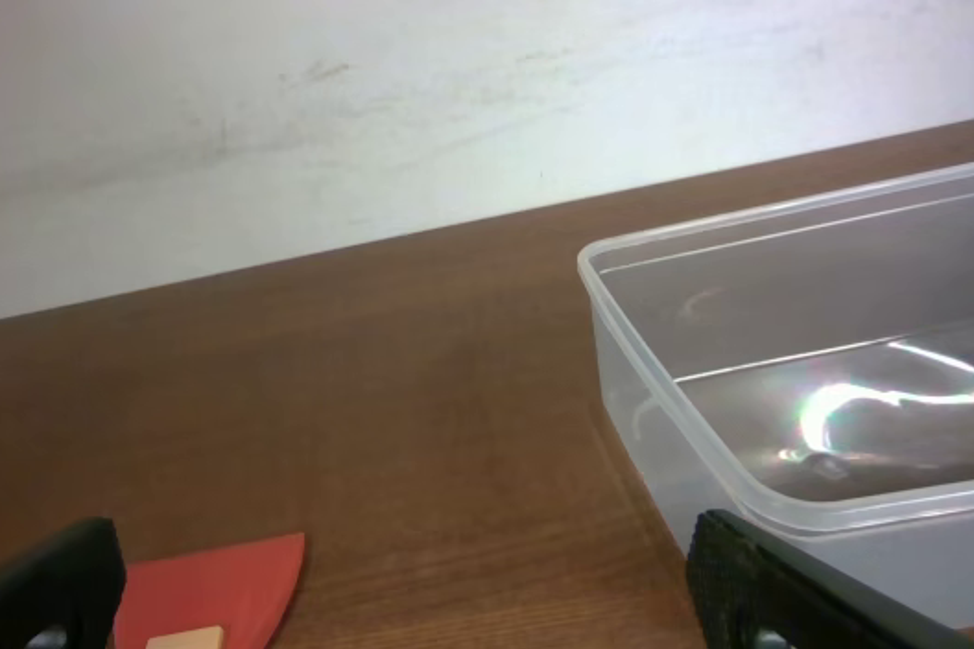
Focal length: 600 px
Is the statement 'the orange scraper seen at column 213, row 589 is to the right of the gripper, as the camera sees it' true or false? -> false
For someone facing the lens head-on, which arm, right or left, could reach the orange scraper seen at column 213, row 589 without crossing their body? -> right
